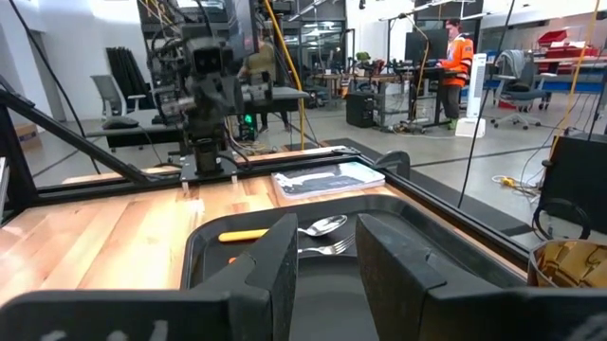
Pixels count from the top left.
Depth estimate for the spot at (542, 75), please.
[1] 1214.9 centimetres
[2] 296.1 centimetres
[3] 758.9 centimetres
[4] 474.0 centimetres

4

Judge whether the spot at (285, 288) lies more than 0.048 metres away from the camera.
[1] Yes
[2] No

1

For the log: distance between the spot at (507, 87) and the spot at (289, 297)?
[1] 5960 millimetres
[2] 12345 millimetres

1

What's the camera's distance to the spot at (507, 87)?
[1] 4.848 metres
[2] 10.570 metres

1

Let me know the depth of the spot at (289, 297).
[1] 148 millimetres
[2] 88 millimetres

2

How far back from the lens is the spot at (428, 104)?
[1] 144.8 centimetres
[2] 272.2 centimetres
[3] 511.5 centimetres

3

